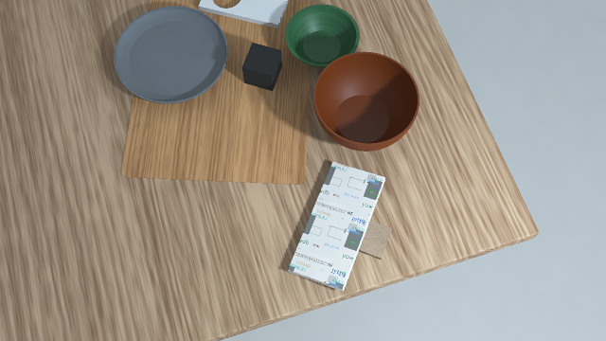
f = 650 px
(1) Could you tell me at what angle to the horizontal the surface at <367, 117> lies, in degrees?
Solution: 0
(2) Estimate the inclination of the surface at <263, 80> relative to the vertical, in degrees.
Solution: 0
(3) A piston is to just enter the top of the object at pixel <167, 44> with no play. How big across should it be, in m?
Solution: 0.152
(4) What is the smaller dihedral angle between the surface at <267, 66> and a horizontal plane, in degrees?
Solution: 0
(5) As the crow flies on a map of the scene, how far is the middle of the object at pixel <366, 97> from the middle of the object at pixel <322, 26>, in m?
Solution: 0.126
